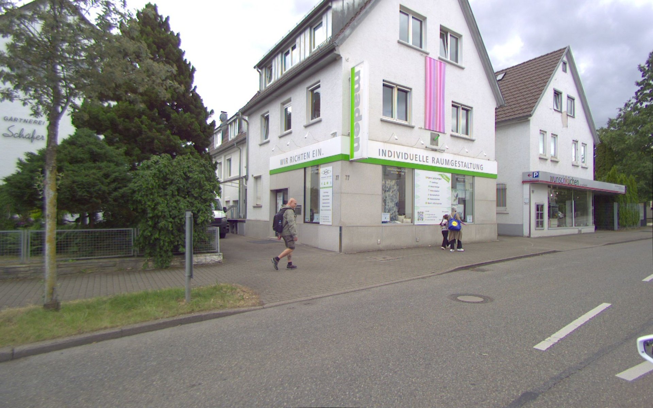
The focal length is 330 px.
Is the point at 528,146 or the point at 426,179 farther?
the point at 528,146

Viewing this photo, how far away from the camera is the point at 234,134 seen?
2628 centimetres

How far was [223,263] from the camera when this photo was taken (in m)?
8.65

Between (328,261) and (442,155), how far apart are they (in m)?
8.06

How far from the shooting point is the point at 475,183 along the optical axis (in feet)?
52.4

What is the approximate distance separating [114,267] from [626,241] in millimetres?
22301

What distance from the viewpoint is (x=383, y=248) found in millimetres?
11932

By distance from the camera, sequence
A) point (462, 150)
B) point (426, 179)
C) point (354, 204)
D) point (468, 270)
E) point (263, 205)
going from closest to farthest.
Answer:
point (468, 270)
point (354, 204)
point (426, 179)
point (462, 150)
point (263, 205)

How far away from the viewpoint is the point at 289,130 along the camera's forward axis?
14577 millimetres

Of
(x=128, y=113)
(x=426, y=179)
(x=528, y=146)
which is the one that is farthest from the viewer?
(x=528, y=146)

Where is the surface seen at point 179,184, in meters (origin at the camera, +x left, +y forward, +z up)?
(3.93, 8.81, 0.55)

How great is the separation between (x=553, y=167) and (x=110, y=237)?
23662 mm

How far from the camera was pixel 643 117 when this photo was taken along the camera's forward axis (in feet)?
123

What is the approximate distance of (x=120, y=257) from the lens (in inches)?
312

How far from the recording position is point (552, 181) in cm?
1959

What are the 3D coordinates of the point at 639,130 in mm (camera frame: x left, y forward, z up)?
(-30479, 32827, 7150)

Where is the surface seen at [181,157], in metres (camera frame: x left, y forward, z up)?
(4.40, 9.95, 1.40)

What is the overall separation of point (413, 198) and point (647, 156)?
39090 millimetres

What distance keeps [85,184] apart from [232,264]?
3644 mm

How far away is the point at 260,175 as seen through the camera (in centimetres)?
1710

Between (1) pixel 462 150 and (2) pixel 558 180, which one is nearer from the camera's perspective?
(1) pixel 462 150

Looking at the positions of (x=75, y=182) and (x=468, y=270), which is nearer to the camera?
(x=75, y=182)

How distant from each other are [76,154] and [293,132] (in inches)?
316
